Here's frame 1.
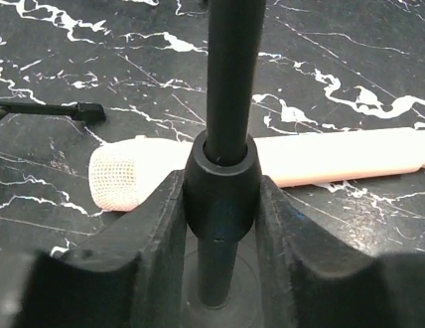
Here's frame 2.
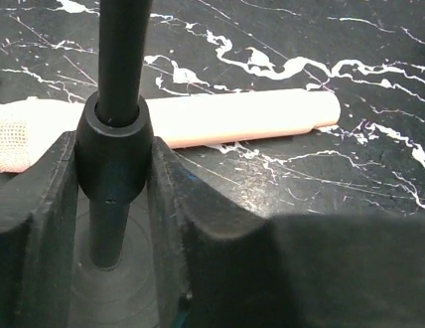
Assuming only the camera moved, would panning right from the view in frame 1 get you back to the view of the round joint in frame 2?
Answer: Yes
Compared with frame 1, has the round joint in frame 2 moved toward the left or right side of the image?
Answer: Left
